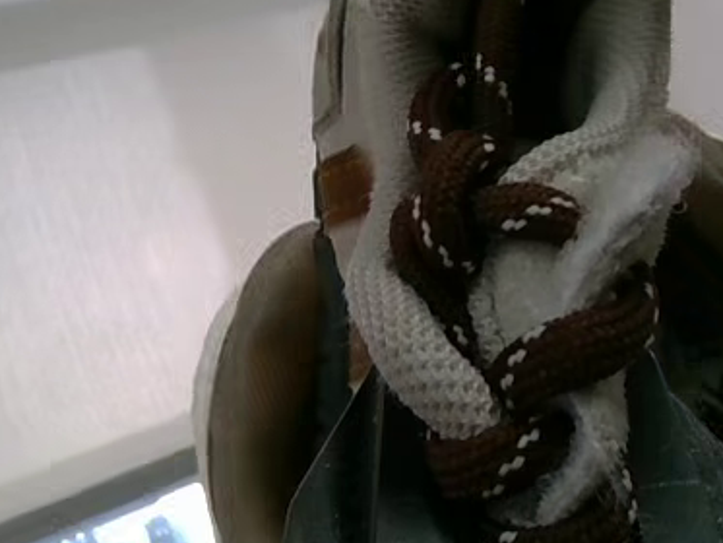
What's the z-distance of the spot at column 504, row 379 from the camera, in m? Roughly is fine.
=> Roughly 0.06 m from the viewpoint.
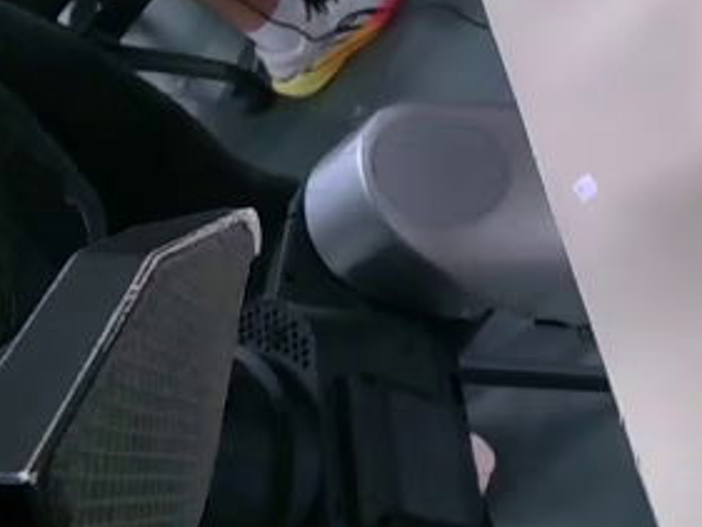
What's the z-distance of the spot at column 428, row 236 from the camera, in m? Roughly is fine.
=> Roughly 0.33 m from the viewpoint.
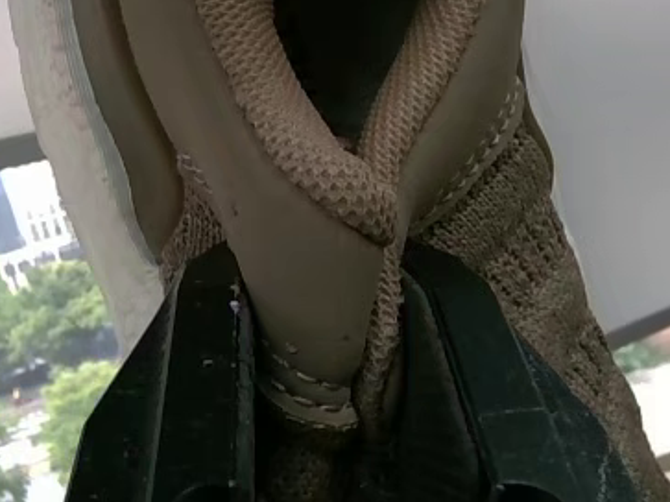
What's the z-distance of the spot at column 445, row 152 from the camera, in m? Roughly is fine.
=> Roughly 0.08 m from the viewpoint.
